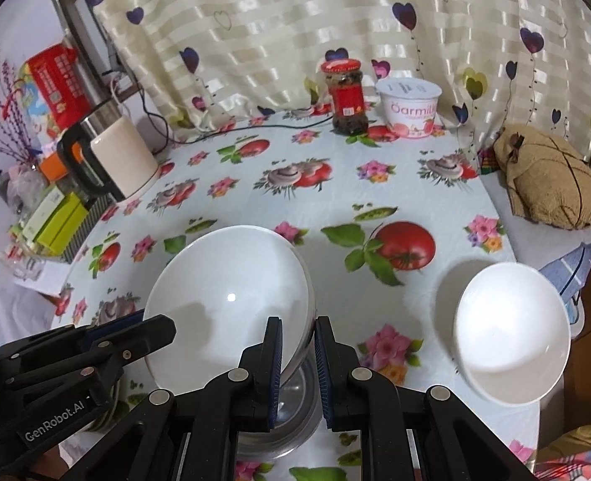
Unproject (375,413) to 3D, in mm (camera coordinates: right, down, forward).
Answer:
(22, 46, 56)

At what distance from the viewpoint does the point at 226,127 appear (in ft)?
1.95

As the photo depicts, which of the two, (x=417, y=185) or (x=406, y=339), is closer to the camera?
(x=406, y=339)

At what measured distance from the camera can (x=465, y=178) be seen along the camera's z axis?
296mm

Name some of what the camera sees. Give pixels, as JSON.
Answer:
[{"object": "small white bowl", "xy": [512, 337]}]

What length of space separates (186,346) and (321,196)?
253 mm

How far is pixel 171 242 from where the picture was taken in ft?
1.18

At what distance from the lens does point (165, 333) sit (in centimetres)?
13.1

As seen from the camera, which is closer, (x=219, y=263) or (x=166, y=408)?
(x=166, y=408)

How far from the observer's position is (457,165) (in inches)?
12.52

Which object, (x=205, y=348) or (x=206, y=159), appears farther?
(x=206, y=159)

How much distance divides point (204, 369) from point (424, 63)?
59.5 cm

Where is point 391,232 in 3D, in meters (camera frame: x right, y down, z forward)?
(0.107, -0.010, 0.274)

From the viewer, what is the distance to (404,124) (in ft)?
1.21

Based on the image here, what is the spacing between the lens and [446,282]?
220mm

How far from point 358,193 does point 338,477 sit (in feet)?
1.03

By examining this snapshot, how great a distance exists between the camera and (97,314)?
12.26 inches

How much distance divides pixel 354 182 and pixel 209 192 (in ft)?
0.78
